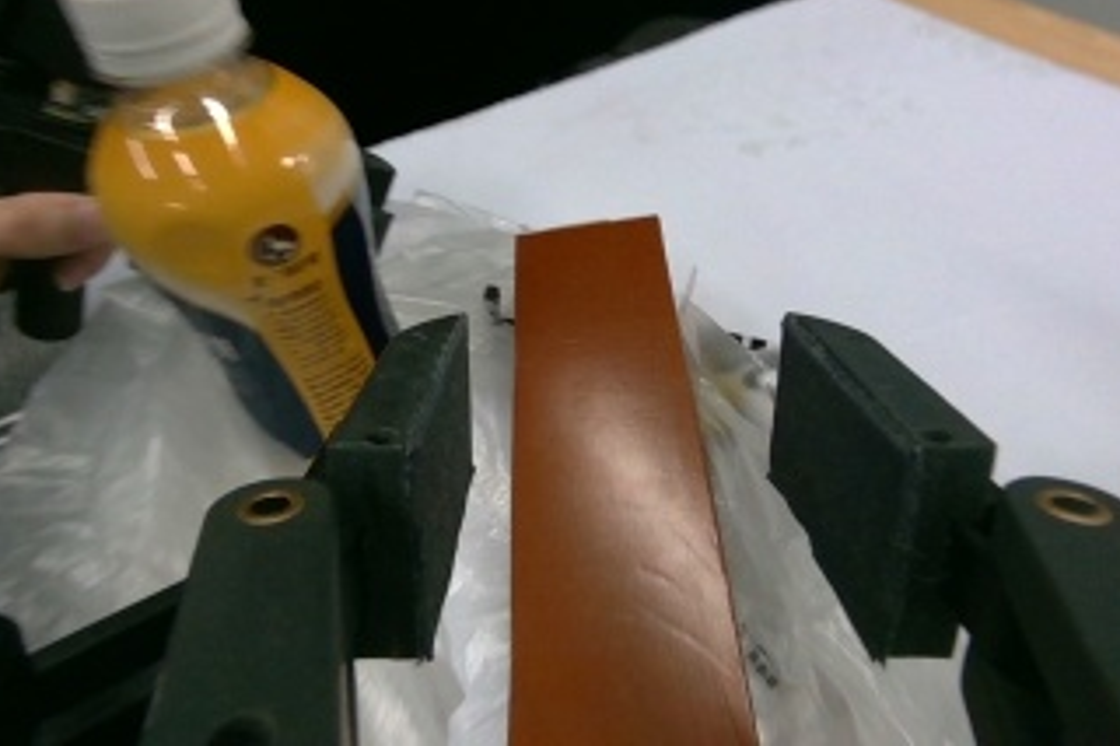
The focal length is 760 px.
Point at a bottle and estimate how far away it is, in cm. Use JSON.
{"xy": [225, 159], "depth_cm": 15.9}
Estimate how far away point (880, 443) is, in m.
0.08
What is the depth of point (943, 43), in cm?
43.3
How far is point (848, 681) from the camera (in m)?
0.19
